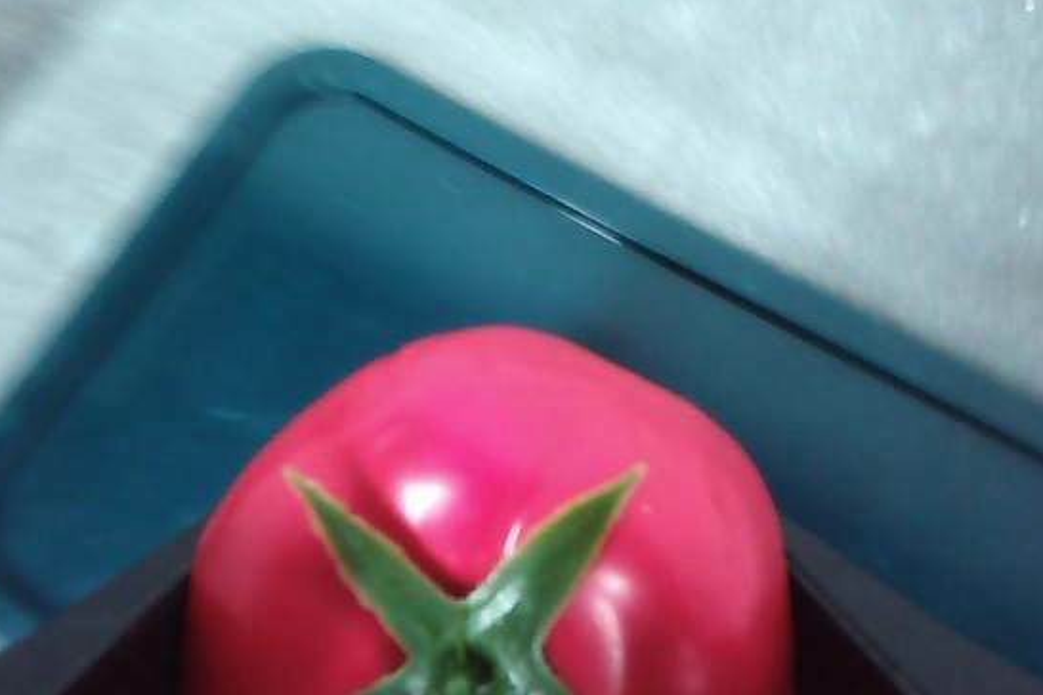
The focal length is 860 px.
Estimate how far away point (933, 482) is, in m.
0.19
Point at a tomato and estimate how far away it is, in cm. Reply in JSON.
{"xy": [455, 598], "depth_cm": 7.2}
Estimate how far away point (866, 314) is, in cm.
19.6
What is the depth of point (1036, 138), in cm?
20.8
